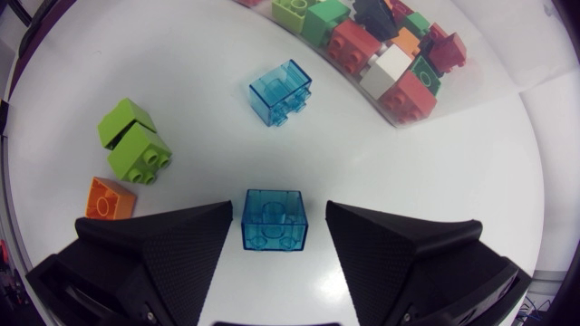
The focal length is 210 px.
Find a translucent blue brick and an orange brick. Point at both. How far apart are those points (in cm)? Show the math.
Translucent blue brick: pixel (275, 216), depth: about 10.2 cm
Orange brick: pixel (110, 199), depth: about 10.0 cm
Difference across the image: about 11.1 cm
Depth difference = 10.2 - 10.0 = 0.2 cm
Straight-line distance = sqrt(difference across the image^2 + depth difference^2) = sqrt(11.1^2 + 0.2^2) = 11.1 cm
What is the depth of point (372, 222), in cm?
6.5
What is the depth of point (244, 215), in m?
0.101
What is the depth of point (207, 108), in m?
0.136
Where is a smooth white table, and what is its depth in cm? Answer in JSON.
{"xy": [453, 180], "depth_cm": 14.0}
